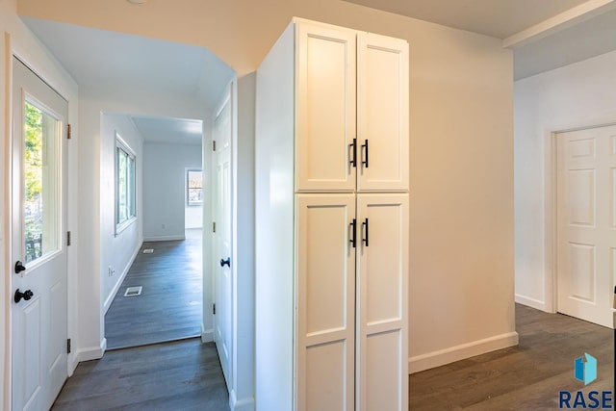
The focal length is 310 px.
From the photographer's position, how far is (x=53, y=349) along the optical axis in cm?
210

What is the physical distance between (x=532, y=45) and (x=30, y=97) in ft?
13.1

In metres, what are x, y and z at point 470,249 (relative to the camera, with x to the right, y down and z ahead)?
(1.39, 0.38, 2.67)

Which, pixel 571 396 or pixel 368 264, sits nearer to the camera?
pixel 368 264

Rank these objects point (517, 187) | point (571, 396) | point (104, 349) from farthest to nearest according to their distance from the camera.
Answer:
point (517, 187)
point (104, 349)
point (571, 396)

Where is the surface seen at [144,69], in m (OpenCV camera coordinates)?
(-1.17, -0.97, 2.22)

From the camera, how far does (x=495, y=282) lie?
9.13 ft

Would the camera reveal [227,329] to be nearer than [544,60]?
Yes

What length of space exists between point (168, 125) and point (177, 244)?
3.37m

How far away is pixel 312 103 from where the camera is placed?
135 centimetres

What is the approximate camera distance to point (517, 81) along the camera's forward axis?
3.92 meters

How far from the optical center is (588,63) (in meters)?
3.26

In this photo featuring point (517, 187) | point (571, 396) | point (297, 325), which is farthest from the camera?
point (517, 187)

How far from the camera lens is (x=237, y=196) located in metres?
1.96

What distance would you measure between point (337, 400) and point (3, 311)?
1604 mm

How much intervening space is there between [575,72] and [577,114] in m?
0.45

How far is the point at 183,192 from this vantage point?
8609 millimetres

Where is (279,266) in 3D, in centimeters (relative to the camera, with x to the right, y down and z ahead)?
(-14, 30, 153)

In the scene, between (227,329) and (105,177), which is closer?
(227,329)

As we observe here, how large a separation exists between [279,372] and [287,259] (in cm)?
57

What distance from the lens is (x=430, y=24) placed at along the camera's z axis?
2494 mm

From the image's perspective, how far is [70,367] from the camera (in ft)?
7.96

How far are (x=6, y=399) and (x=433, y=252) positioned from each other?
8.90ft
